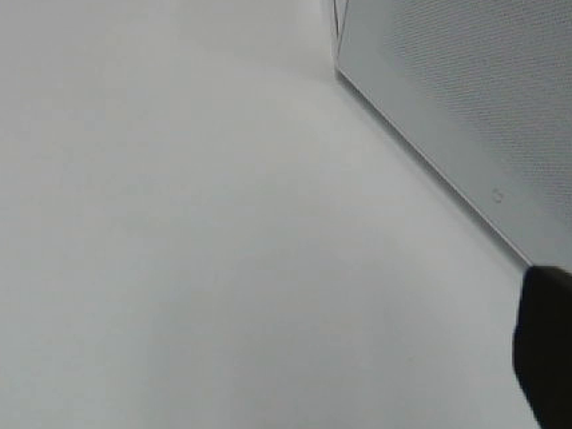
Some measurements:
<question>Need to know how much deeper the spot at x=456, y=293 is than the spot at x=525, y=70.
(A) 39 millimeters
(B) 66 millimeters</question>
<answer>(B) 66 millimeters</answer>
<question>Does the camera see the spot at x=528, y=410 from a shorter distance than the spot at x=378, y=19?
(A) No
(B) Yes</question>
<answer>(B) Yes</answer>
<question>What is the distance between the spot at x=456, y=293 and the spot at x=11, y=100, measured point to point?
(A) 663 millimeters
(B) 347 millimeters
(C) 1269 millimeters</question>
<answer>(B) 347 millimeters</answer>
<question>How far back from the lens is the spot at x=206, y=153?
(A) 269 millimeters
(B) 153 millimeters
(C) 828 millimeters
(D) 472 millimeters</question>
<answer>(D) 472 millimeters</answer>
